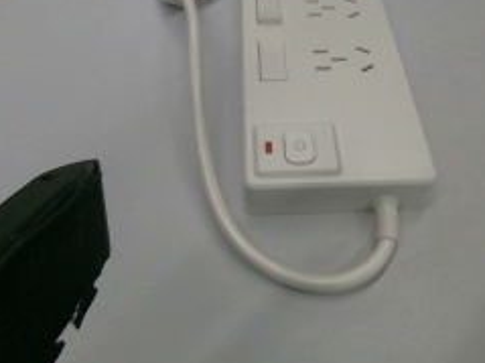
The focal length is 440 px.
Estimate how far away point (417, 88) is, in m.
0.258
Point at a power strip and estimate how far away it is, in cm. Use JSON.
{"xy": [335, 140], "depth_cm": 20.4}
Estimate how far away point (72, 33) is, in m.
0.282
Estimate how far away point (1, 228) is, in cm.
6.6
